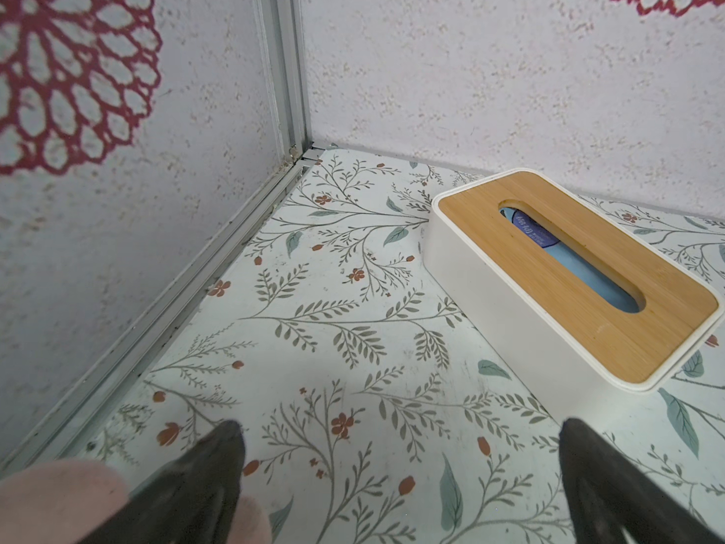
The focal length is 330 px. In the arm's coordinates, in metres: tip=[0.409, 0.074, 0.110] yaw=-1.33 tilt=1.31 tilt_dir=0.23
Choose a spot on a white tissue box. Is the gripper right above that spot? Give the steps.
White tissue box: at (576, 283)
Spot straight below the gripper: (398, 523)
Error right in the picture ≈ 0.102 m
Error up in the picture ≈ 0.097 m
Picture right, in the arm's axes = (cos(yaw), sin(yaw)) = (cos(-1.33), sin(-1.33)) = (0.238, -0.971)
Picture up, in the arm's axes = (-sin(yaw), cos(yaw)) = (0.971, 0.238)
Move = error right * picture right + error up * picture up = 0.102 * (0.238, -0.971) + 0.097 * (0.971, 0.238) = (0.118, -0.076) m
Target = tip + move = (0.409, 0.074) + (0.118, -0.076) = (0.527, -0.002) m
Length of the move = sqrt(0.118^2 + (-0.076)^2) = 0.140 m
Lined up (within 0.02 m)? 0.140 >= 0.02, so no
